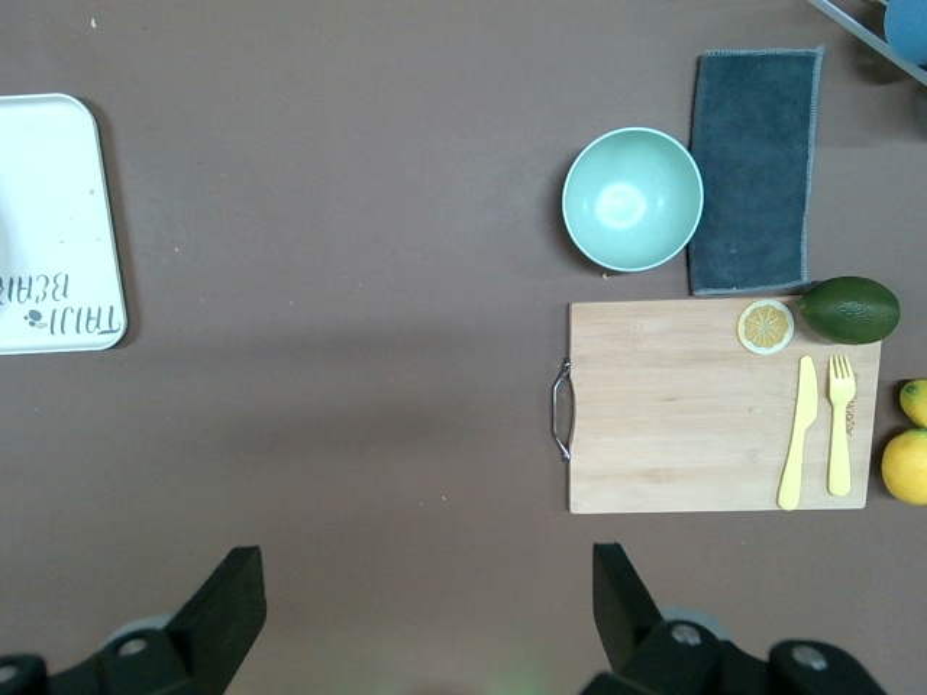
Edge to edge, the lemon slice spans 57mm.
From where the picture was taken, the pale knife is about 600mm away.
